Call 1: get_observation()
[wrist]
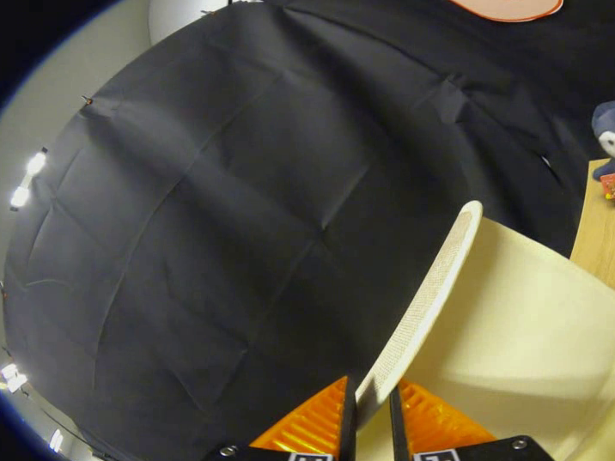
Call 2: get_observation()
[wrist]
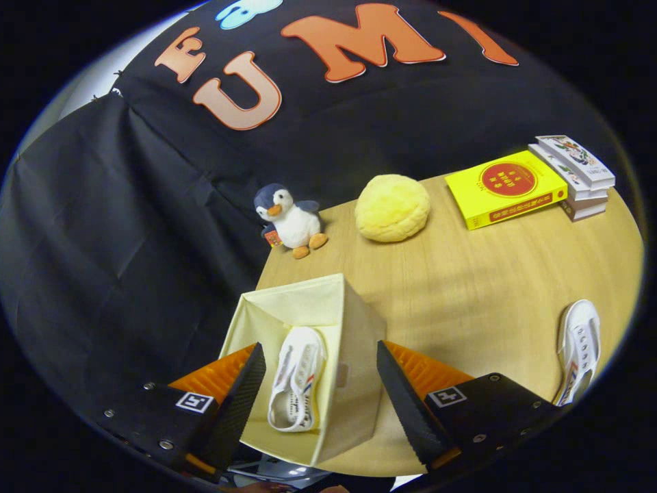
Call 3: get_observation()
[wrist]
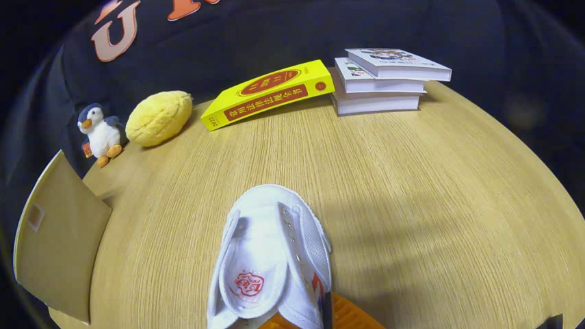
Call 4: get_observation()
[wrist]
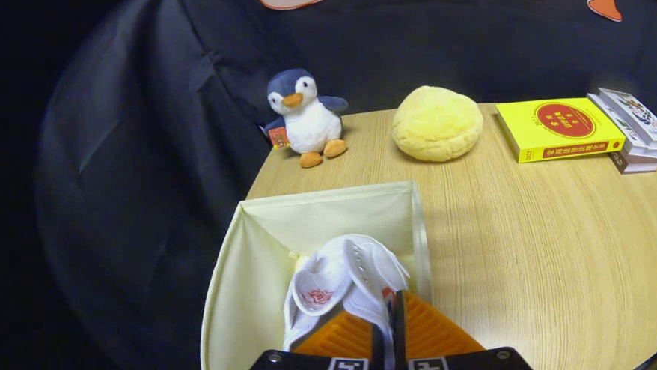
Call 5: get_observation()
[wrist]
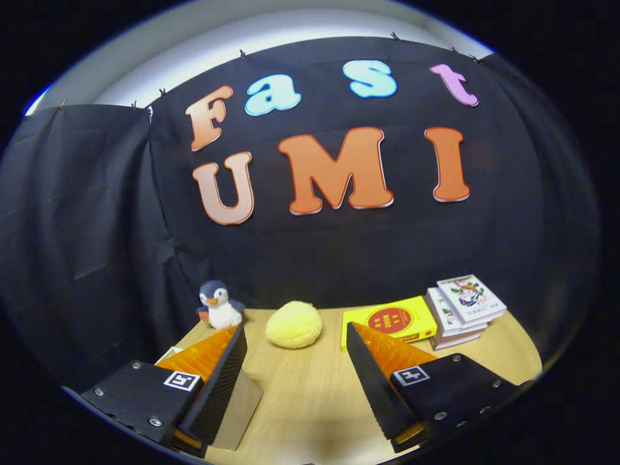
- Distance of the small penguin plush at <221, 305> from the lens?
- 614 mm
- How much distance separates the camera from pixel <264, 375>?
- 419 mm
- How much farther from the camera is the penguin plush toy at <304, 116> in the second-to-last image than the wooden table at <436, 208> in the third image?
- 291 mm
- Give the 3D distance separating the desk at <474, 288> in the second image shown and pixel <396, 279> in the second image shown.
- 151 mm
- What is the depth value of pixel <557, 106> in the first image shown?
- 488 mm
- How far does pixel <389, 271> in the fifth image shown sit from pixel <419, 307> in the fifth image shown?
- 203 mm
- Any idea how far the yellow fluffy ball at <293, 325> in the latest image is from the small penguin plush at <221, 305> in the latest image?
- 269 mm
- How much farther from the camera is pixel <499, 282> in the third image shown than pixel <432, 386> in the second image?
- 29 mm
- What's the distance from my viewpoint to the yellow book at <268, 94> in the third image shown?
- 388 mm
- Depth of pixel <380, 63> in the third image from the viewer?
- 325 mm
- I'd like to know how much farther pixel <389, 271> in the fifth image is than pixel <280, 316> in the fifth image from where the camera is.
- 174 mm
